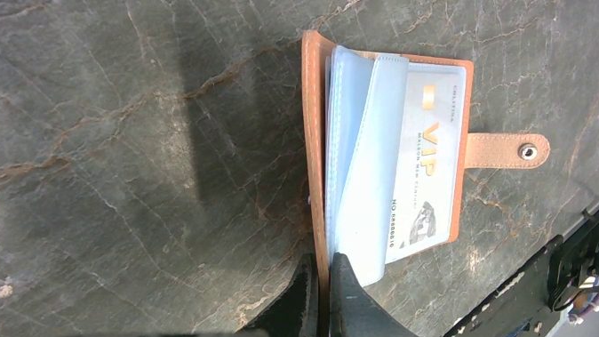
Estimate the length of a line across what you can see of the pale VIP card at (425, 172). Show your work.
Real size ≈ 9.3 cm
Edge pixels: (417, 252), (436, 72)
Size in pixels = sqrt((436 - 417)^2 + (252 - 72)^2) = 181 px
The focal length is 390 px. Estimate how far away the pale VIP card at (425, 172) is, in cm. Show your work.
Distance = focal length * real size / size in pixels = 390 * 9.3 / 181 = 20.0 cm
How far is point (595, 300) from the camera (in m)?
0.485
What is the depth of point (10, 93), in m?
0.100
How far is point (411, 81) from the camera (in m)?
0.177
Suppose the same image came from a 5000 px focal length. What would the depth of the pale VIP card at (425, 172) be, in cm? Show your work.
Distance = focal length * real size / size in pixels = 5000 * 9.3 / 181 = 256.9 cm
